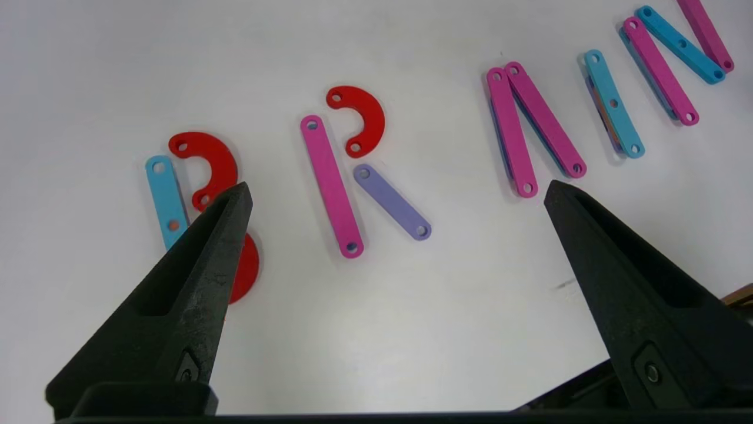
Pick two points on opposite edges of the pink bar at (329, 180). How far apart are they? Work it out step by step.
Actual span ≈ 13.0 cm
Opposite edges: (307, 116), (355, 257)
Apparent span = √((355 - 307)² + (257 - 116)²) = 149 px
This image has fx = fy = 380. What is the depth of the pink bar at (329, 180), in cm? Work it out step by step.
Depth = focal length × actual span / apparent span = 380 × 13.0 / 149 = 33.2 cm
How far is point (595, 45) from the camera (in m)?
0.397
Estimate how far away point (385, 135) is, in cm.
35.0
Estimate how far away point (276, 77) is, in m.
0.349
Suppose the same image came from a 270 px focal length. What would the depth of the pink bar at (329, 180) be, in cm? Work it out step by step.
Depth = focal length × actual span / apparent span = 270 × 13.0 / 149 = 23.6 cm
